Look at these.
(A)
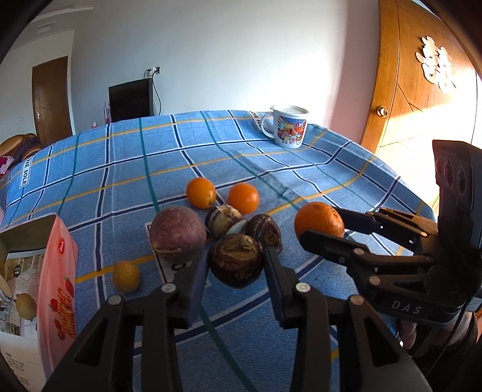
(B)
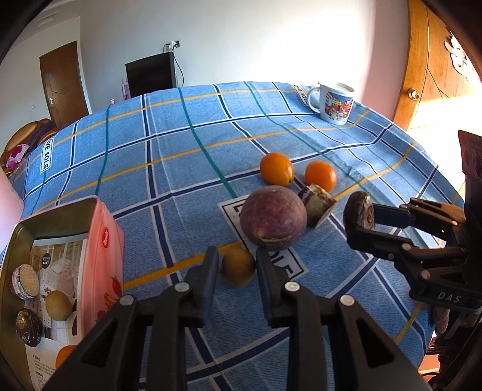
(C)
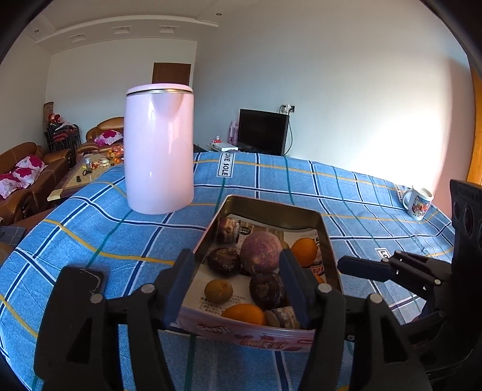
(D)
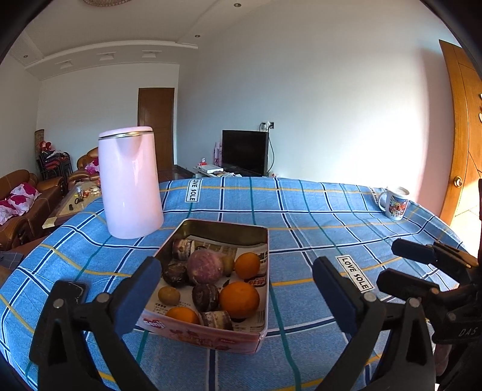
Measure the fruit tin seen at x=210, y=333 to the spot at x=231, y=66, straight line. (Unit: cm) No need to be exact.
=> about 277 centimeters
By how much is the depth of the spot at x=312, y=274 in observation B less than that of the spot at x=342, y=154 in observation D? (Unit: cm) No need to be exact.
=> 110 centimeters
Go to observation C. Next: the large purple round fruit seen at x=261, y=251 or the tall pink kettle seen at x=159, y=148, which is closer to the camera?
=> the large purple round fruit
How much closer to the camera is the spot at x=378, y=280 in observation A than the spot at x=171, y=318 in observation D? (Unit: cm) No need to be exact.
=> 7 centimeters
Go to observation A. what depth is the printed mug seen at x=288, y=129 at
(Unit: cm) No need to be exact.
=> about 40 centimeters
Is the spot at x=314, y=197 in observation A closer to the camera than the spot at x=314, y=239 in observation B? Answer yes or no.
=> no
